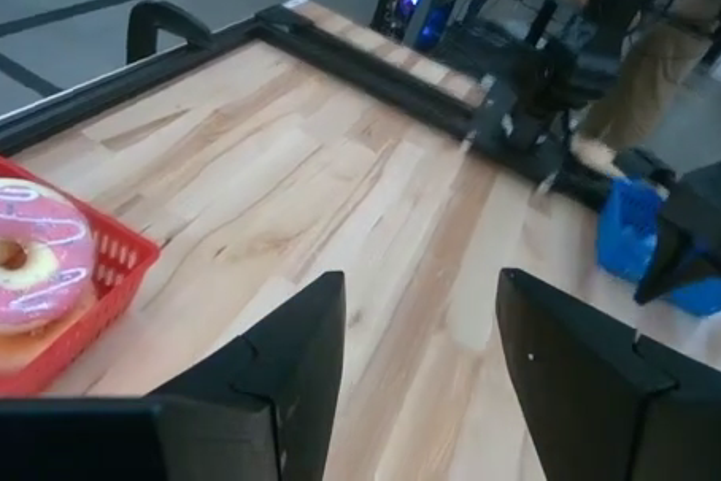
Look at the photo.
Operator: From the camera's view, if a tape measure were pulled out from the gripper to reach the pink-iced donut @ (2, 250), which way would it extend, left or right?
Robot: left
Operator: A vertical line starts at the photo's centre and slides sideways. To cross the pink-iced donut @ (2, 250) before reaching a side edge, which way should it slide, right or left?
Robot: left
